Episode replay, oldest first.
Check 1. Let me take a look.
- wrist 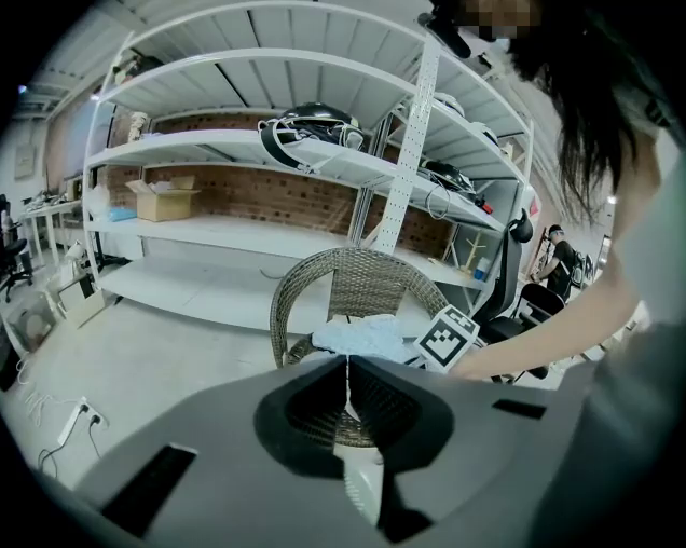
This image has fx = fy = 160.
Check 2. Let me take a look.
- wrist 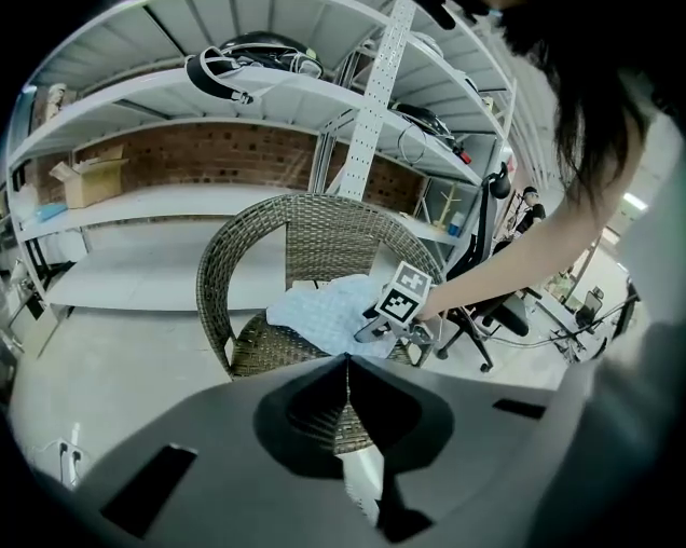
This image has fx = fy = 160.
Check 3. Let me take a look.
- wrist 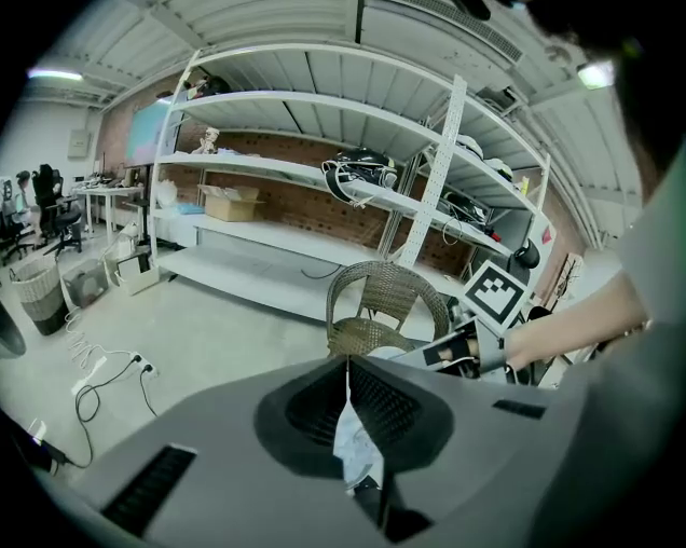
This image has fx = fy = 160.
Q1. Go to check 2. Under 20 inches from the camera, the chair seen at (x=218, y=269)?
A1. Yes.

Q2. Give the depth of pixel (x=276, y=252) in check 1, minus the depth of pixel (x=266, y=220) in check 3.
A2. -28.3 inches.

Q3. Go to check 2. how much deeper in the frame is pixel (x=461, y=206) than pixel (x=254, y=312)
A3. 9.6 inches.

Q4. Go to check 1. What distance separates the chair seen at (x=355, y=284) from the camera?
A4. 23.5 inches.

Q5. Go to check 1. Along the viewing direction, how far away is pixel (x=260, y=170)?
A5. 40.0 inches.

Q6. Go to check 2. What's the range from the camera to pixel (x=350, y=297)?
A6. 17.4 inches.

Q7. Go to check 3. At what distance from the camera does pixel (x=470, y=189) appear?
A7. 45.2 inches.

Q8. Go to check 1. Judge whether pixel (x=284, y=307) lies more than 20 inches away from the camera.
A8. No.

